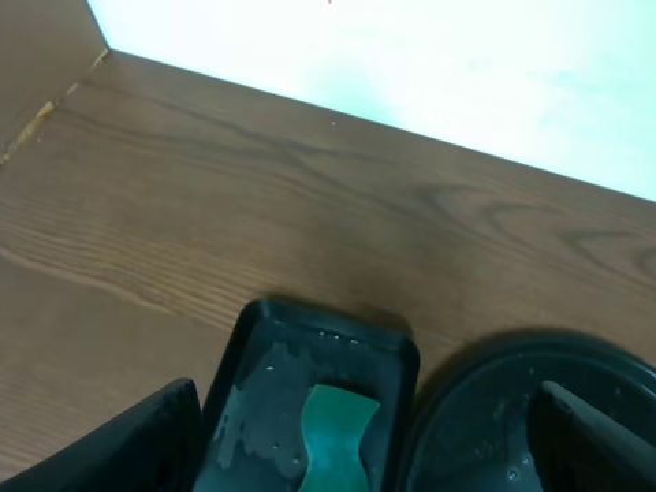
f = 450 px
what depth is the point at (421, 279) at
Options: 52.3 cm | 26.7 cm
52.3 cm
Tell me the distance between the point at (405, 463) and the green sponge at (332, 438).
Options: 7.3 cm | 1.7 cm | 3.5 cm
7.3 cm
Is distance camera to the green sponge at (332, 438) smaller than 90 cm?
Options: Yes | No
Yes
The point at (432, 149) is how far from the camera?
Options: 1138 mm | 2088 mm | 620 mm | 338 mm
620 mm
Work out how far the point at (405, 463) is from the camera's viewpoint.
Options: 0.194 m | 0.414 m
0.414 m
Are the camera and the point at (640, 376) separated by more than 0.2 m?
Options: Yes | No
Yes
